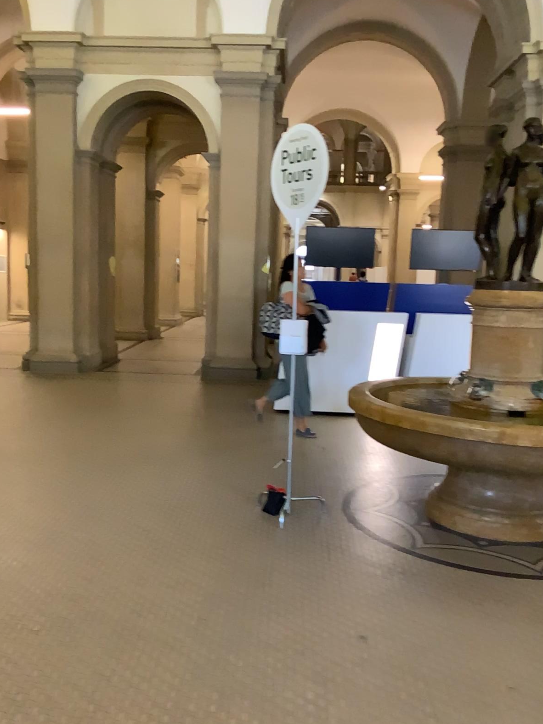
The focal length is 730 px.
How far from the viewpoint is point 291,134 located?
4625 mm

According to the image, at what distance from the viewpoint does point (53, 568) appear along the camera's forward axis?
375cm

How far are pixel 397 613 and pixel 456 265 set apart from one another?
7.76 feet

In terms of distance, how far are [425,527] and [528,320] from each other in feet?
4.71

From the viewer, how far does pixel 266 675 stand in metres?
2.87

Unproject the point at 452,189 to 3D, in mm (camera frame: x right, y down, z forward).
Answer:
(1230, -1171, 4980)

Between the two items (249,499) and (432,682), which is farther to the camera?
(249,499)

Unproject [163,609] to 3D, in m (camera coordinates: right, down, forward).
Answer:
(-0.50, 1.14, 3.37)

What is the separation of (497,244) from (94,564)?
3.08 m

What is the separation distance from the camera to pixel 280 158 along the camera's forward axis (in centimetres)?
471

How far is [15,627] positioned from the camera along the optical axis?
314 centimetres

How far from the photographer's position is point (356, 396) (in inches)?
182

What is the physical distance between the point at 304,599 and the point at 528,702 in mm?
1122

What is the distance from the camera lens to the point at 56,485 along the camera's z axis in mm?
4983

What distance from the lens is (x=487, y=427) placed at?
4066mm

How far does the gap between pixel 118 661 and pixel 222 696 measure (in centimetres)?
47

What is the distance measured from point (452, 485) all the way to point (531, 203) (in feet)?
6.07

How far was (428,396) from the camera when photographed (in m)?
4.69

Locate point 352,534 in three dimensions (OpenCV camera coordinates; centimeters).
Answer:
(49, 103, 440)
